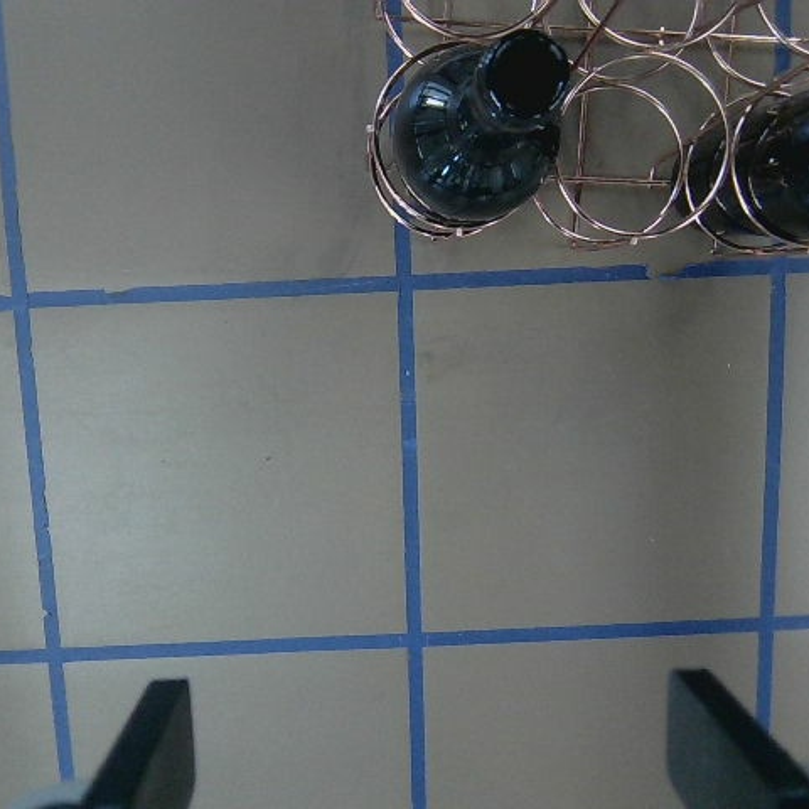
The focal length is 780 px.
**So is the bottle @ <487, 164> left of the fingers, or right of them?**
right

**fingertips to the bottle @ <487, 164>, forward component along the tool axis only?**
15.9cm

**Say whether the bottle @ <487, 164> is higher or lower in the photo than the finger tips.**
higher

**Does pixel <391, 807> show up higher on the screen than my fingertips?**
no

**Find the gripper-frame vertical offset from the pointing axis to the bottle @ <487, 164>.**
up 13.9cm

